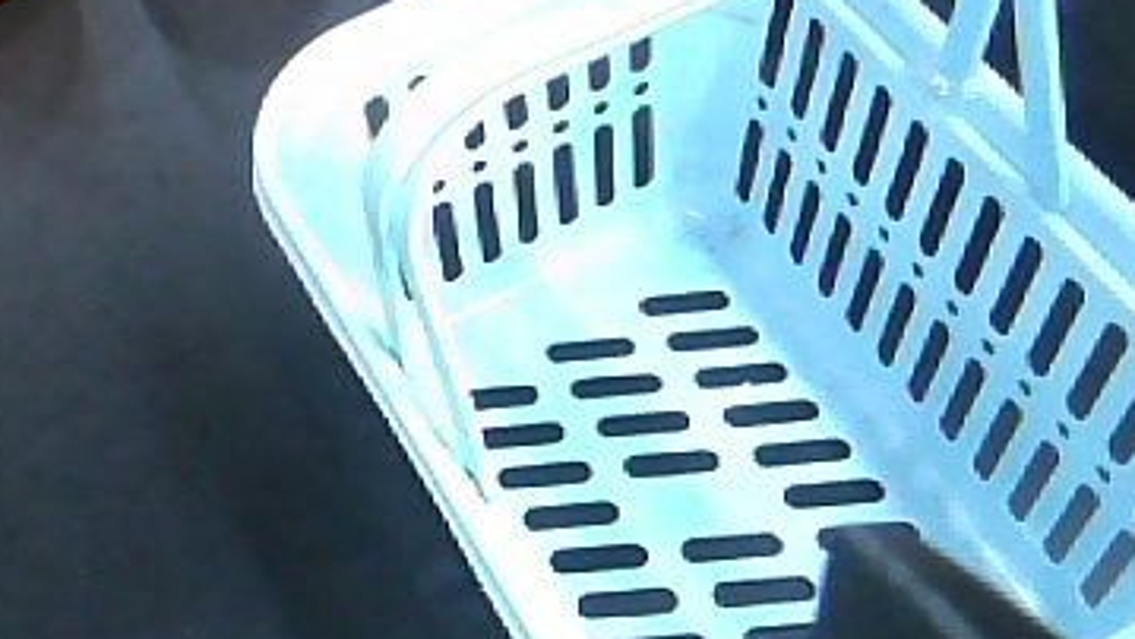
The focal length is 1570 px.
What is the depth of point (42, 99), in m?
0.689
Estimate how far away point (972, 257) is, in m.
0.501
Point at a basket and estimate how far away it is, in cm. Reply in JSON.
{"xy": [703, 251], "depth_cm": 59.5}
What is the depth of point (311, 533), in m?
0.553
